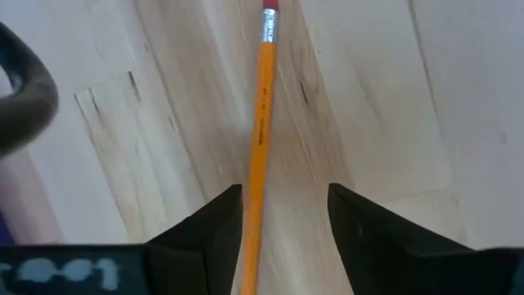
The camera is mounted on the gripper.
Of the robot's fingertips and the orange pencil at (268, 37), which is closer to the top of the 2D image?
The orange pencil at (268, 37).

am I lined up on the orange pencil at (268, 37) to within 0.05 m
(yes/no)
No.

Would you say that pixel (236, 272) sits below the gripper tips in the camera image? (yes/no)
Yes.

